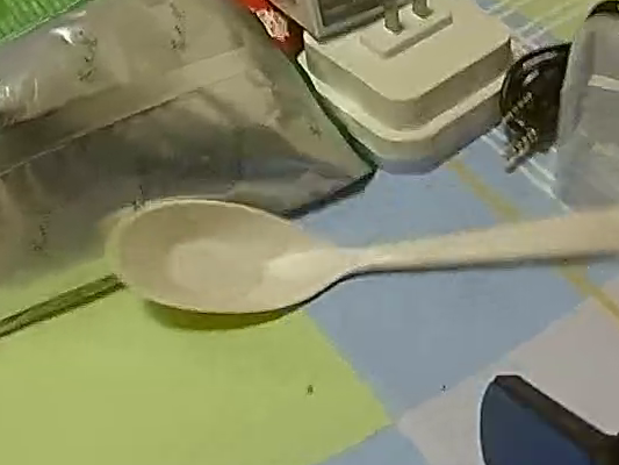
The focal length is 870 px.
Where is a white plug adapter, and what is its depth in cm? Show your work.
Location: (417, 76)
Opposite edges: (338, 110), (514, 46)
Span in pixels = √((514 - 338)² + (110 - 46)²) = 187 px
True span ≈ 6.2 cm
Depth = focal length × true span / span in pixels = 870 × 6.2 / 187 = 28.8 cm
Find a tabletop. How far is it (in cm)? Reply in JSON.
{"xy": [137, 459], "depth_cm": 21.6}
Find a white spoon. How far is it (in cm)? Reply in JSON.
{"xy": [253, 256], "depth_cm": 25.4}
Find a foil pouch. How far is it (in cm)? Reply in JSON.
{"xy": [43, 192], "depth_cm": 23.8}
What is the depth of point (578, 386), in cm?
21.0
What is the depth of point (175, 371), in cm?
23.4
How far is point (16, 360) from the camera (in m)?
0.24
